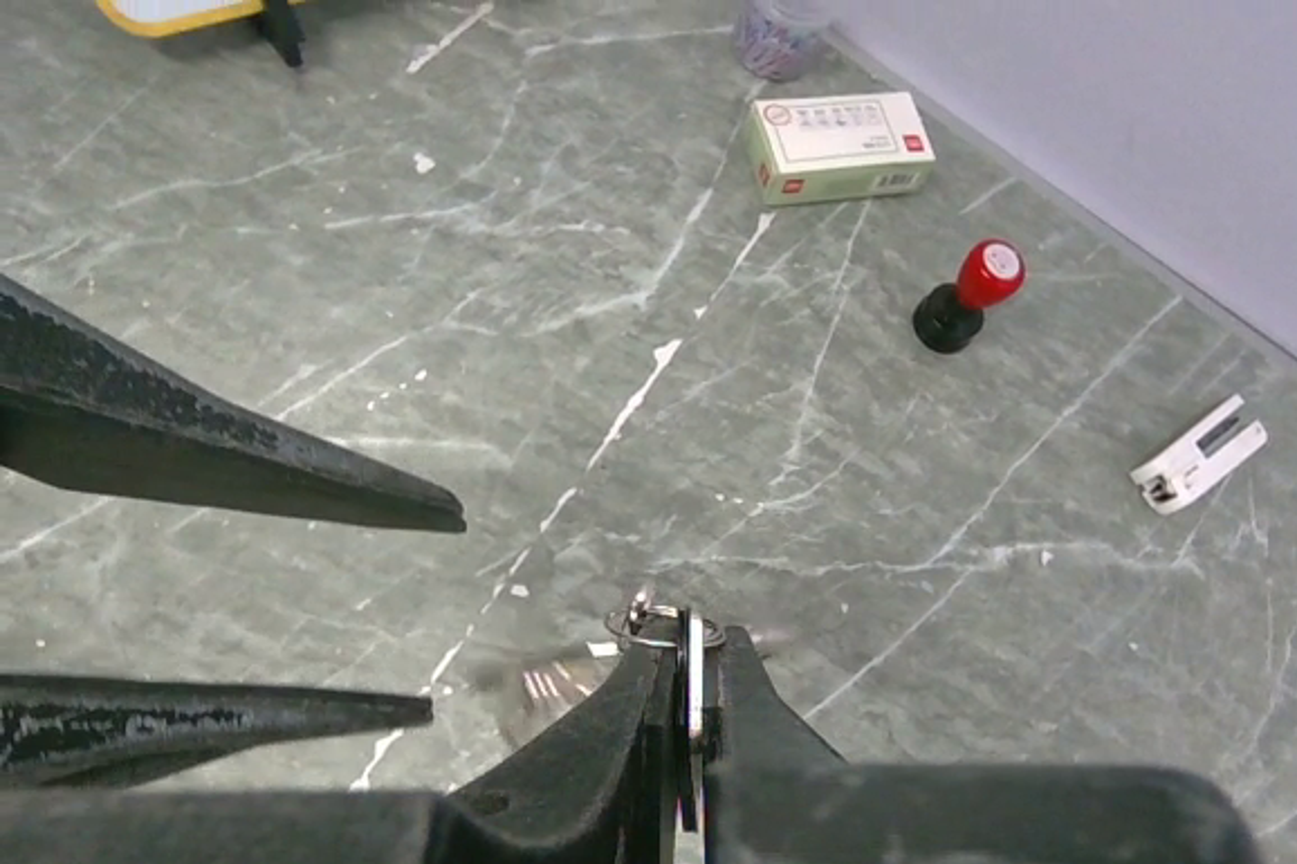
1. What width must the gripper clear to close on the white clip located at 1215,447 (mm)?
~37 millimetres
